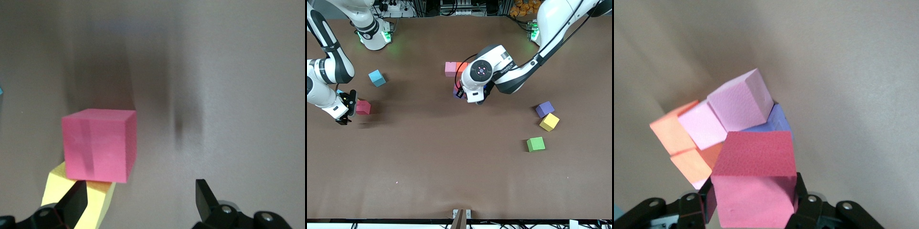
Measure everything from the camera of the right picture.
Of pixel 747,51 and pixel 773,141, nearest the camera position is pixel 773,141.
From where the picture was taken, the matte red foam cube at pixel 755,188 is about 12.9 centimetres away.
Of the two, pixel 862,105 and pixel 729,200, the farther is pixel 862,105.
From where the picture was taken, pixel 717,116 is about 25.3 centimetres away.
